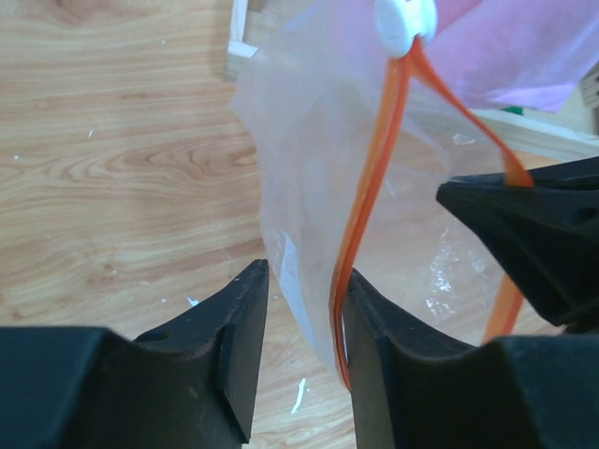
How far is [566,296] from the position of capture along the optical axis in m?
0.140

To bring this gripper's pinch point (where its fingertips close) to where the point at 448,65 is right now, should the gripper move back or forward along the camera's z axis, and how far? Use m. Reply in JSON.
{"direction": "forward", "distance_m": 0.081}

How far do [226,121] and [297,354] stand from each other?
25.5 centimetres

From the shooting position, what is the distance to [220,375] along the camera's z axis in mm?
73

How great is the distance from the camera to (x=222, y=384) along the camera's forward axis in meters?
0.074

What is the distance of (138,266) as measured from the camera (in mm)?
340

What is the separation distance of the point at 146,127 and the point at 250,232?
0.485 feet

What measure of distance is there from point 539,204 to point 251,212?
11.24 inches

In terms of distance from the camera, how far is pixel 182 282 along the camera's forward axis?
34.9 centimetres

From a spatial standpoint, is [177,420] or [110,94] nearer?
[177,420]

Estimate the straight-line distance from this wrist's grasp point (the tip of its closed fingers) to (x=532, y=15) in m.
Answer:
0.181

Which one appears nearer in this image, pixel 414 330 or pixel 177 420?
pixel 177 420

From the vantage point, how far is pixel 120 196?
346mm

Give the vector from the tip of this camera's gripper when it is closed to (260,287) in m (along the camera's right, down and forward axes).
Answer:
(-0.015, 0.003, -0.020)

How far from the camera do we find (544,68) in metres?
0.219

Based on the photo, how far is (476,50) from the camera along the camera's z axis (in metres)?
0.214

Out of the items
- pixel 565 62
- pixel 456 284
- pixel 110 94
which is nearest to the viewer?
pixel 565 62

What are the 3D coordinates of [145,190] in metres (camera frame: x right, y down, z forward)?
(-0.155, -0.036, 0.354)

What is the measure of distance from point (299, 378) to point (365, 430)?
29.3cm

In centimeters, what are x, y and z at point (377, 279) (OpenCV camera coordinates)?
(8.1, 5.7, 40.8)

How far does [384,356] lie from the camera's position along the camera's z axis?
69 millimetres

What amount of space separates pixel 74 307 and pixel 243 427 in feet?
0.942

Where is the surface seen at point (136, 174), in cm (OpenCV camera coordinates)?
(-16.5, -5.2, 35.4)

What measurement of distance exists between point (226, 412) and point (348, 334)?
0.052 m

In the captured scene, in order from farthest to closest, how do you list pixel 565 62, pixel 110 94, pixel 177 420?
1. pixel 110 94
2. pixel 565 62
3. pixel 177 420

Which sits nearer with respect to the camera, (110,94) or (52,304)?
(52,304)

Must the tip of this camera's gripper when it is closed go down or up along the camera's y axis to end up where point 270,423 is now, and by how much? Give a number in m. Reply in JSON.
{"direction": "down", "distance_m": 0.169}
